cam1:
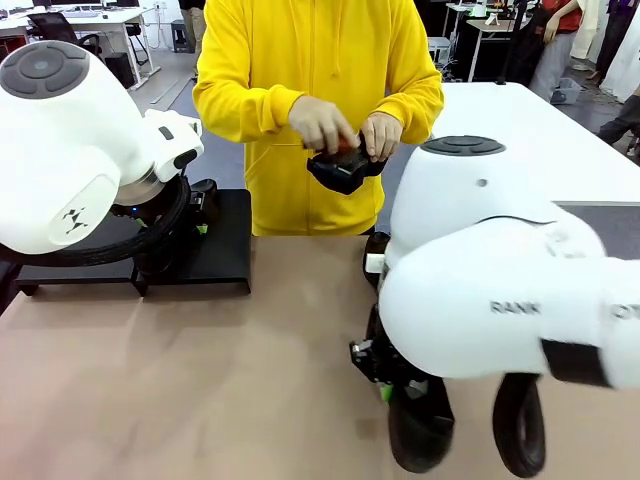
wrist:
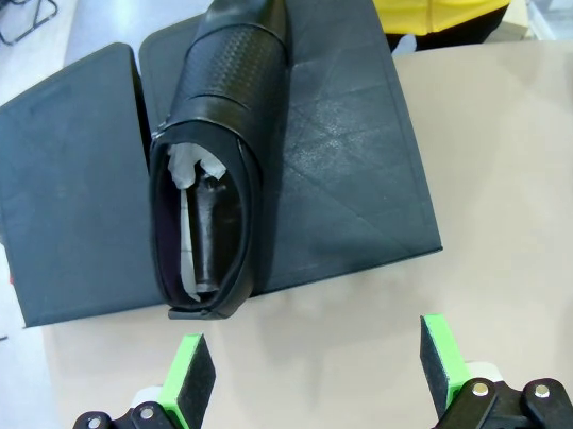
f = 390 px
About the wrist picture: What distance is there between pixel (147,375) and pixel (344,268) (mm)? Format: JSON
{"estimate_mm": 254}

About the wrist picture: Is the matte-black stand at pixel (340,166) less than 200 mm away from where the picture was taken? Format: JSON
{"estimate": false}

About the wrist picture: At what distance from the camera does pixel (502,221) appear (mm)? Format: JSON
{"estimate_mm": 343}

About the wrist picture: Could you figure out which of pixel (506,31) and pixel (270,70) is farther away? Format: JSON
{"estimate": "pixel (506,31)"}

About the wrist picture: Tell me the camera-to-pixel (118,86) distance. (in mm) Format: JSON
{"estimate_mm": 322}

